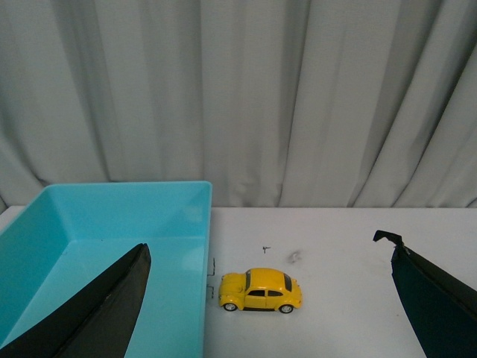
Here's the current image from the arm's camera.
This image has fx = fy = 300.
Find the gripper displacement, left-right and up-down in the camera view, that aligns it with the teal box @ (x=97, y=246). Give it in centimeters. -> Left: 23.0 centimeters, then down: 24.9 centimeters
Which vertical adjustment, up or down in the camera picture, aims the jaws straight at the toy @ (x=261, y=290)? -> Down
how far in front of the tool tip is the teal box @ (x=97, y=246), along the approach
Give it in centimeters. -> 27.6 centimeters
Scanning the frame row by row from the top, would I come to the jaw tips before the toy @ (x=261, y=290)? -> Yes
